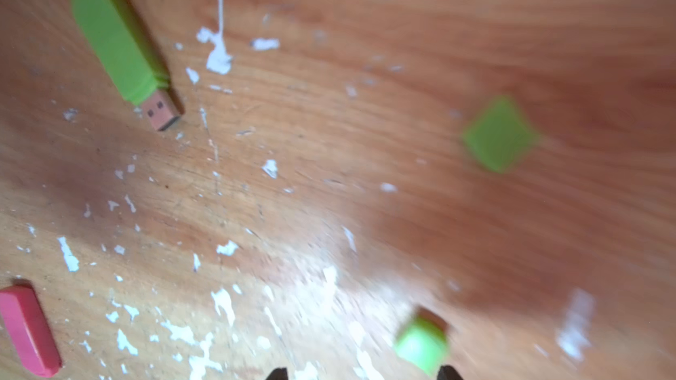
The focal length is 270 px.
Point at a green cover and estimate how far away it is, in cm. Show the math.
Pixel: (500, 135)
Endpoints: (480, 114), (519, 157)
Apparent size = √((519 - 480)² + (157 - 114)²) = 58 px
Physical size ≈ 1.8 cm
Depth = focal length · physical size / apparent size = 270 · 1.8 / 58 = 8.4 cm
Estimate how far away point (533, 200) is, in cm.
9.8
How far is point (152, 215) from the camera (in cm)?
13.4
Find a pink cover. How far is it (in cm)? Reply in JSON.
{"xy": [42, 353], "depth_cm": 16.9}
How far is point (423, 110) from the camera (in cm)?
9.8
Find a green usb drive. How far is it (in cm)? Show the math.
Pixel: (106, 20)
Endpoints: (104, 68), (148, 41)
Apparent size = √((148 - 104)² + (68 - 41)²) = 52 px
Physical size ≈ 2.1 cm
Depth = focal length · physical size / apparent size = 270 · 2.1 / 52 = 10.9 cm
